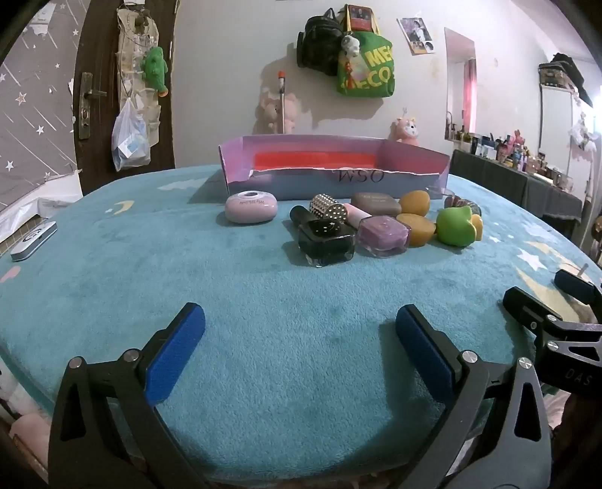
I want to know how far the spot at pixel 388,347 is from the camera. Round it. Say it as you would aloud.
ten centimetres
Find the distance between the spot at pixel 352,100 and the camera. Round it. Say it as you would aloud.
one hundred fourteen centimetres
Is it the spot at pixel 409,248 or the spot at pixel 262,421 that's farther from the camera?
the spot at pixel 409,248
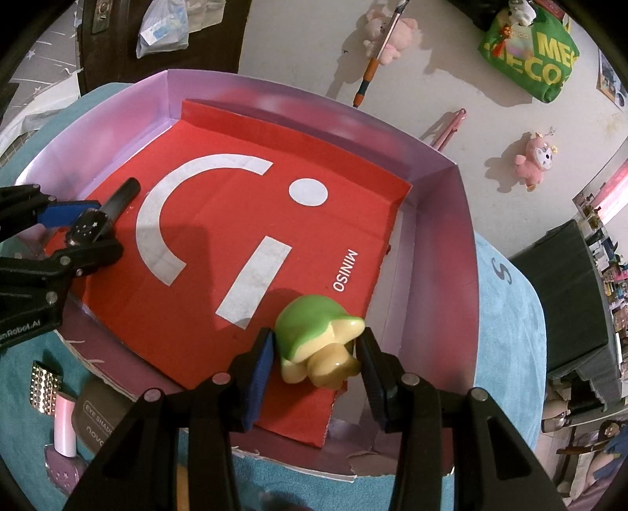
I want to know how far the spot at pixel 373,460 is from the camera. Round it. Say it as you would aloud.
nine centimetres
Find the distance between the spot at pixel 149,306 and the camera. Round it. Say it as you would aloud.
twelve centimetres
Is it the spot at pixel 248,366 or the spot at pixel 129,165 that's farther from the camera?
the spot at pixel 129,165
